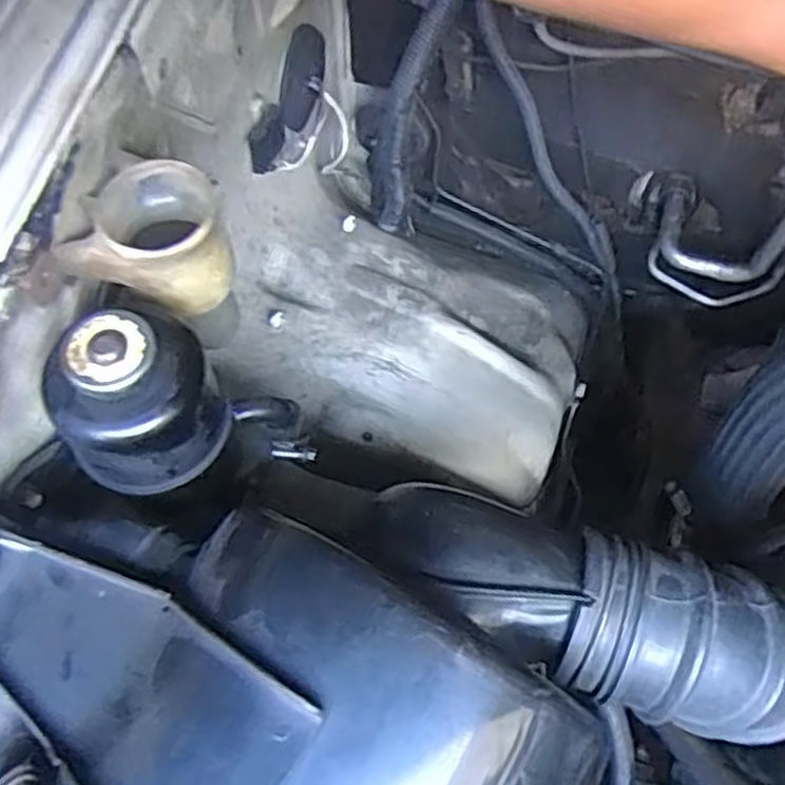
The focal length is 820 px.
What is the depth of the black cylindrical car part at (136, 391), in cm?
36.9
